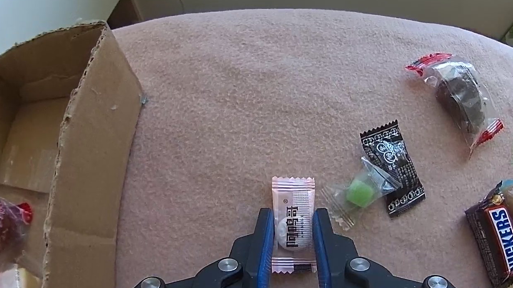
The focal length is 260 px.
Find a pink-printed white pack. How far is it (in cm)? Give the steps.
Location: (292, 194)
Edge pixels: (293, 177), (293, 272)
Size in the image = 272 − 177 = 95 px
Real size ≈ 4.7 cm
Distance from the camera = focal length × real size / size in the image = 260 × 4.7 / 95 = 12.9 cm
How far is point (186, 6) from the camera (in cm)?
50.7
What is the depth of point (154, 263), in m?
0.109
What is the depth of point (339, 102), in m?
0.157
